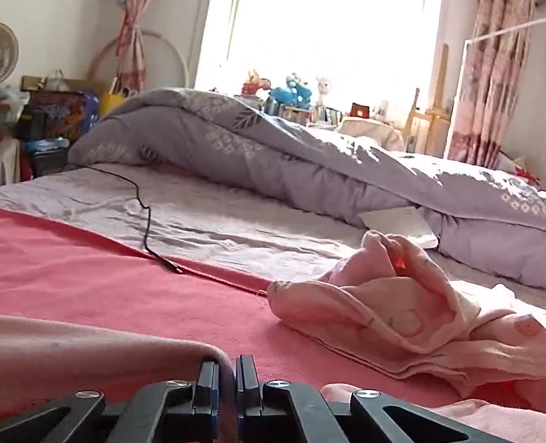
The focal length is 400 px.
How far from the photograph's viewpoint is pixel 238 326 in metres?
0.361

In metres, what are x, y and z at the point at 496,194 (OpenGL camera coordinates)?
(0.561, 0.081, -0.913)

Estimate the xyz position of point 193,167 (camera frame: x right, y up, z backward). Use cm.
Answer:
(-20.2, 14.2, -103.8)

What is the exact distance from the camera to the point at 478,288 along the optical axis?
2.323 ft

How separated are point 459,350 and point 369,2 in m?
3.155

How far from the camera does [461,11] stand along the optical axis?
7.000ft

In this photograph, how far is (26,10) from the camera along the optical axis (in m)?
1.718

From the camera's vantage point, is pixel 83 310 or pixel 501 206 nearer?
pixel 83 310

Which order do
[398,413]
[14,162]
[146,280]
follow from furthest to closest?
[14,162] → [146,280] → [398,413]

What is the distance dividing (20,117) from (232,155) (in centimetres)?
127.3

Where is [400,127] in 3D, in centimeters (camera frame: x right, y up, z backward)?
(78.7, 58.8, -239.5)

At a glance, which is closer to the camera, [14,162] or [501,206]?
[501,206]

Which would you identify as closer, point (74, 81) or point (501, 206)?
point (501, 206)

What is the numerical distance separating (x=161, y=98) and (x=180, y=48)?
160.2 cm

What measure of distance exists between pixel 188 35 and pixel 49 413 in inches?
106.41

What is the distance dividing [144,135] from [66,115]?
114.3 centimetres

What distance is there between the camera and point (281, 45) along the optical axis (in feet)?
9.959

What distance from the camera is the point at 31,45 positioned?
1861 millimetres

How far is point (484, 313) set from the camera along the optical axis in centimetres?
35.3

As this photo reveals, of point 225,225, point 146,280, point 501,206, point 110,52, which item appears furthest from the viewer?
point 110,52

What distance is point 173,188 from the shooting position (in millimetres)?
904

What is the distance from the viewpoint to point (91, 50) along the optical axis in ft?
8.007

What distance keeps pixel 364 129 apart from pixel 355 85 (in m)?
1.396
